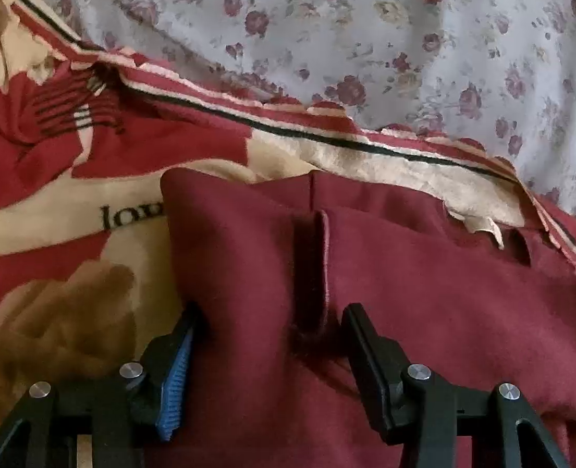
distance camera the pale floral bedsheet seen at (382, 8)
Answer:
roughly 20.7 cm
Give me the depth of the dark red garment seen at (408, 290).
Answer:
roughly 14.6 cm
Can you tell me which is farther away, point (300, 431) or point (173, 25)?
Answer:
point (173, 25)
